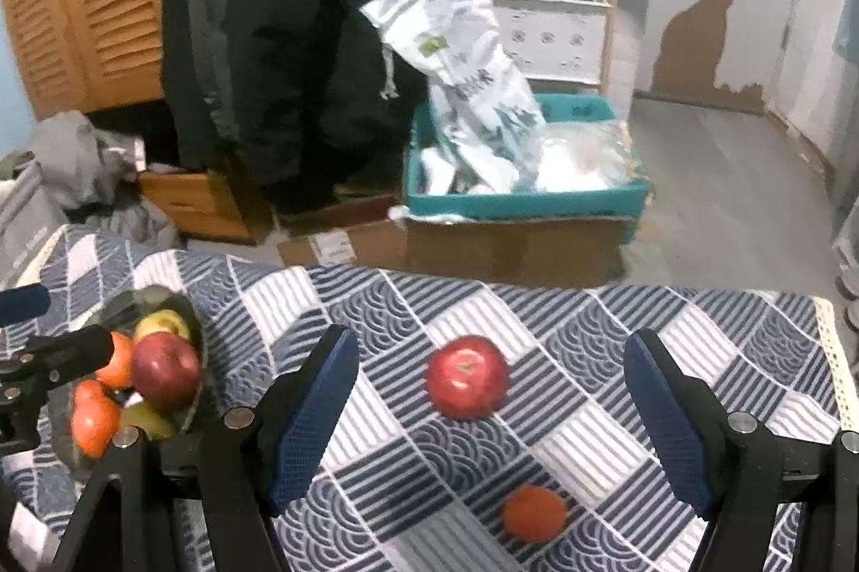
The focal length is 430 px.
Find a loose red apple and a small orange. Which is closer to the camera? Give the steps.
Loose red apple: at (468, 377), depth: about 31.0 cm
Small orange: at (536, 512), depth: about 24.9 cm
Compare the depths: 24.9 < 31.0
Answer: small orange
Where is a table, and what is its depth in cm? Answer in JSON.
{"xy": [751, 331], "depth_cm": 37.9}
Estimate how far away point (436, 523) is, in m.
0.270
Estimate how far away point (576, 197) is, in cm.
58.4
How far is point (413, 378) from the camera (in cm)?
36.1
